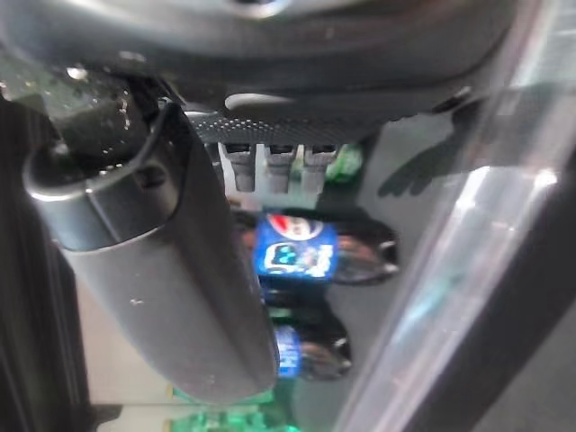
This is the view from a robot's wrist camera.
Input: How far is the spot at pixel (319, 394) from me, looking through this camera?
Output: The spot at pixel (319, 394) sits 0.364 m from the camera.
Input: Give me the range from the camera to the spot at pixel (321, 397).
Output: The range from the camera to the spot at pixel (321, 397) is 0.362 m.
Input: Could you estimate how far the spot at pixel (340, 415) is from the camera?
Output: Relative to the camera, the spot at pixel (340, 415) sits at a depth of 0.352 m.
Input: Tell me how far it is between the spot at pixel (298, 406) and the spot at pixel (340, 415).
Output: The distance of the spot at pixel (298, 406) from the spot at pixel (340, 415) is about 0.056 m.
